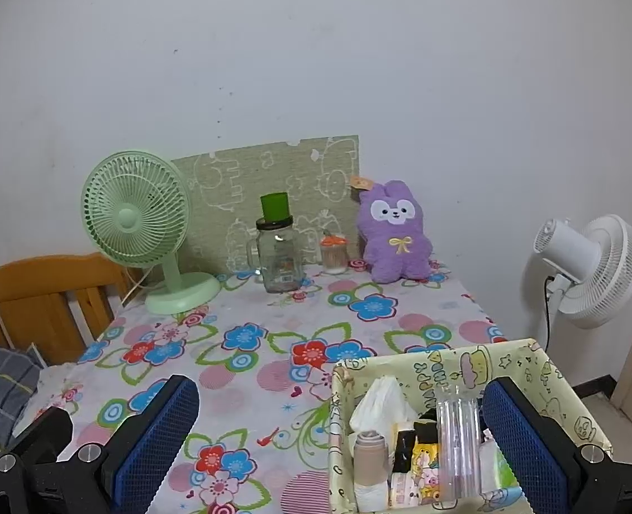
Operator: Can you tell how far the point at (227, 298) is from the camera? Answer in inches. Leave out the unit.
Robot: 26.3
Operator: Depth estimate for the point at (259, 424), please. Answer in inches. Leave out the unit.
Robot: 13.7
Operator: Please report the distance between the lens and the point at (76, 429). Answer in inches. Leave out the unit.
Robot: 13.2
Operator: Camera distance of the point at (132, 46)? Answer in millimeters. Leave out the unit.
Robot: 614
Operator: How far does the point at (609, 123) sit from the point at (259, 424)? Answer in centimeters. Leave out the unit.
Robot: 109.8
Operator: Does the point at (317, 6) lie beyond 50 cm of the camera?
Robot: yes
